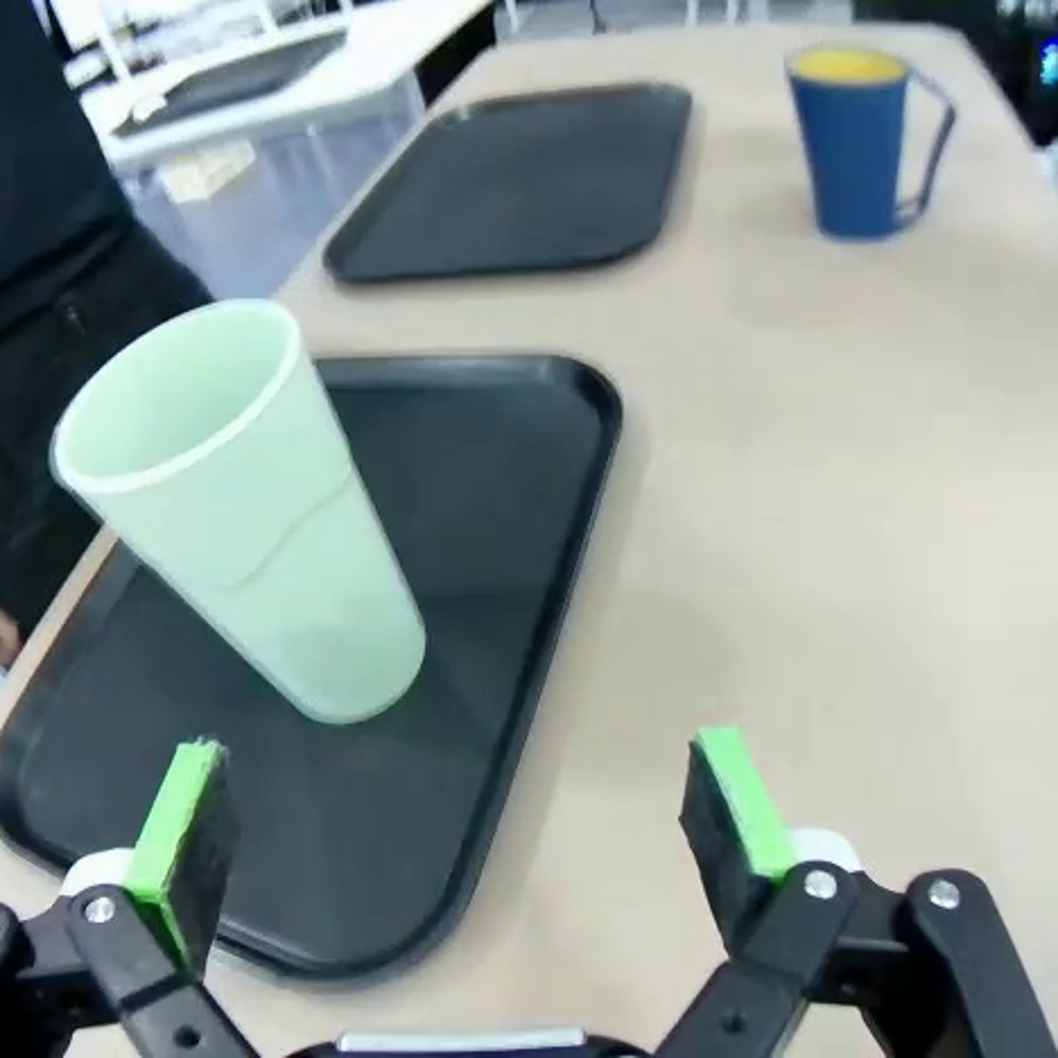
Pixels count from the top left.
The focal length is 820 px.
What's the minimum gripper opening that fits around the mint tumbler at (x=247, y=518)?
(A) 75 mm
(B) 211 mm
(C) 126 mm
A
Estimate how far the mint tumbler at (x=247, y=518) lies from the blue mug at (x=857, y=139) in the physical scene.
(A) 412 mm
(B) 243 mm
A
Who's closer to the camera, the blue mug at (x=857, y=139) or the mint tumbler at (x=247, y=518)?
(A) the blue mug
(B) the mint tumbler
B
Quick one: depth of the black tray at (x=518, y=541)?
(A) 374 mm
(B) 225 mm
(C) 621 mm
A
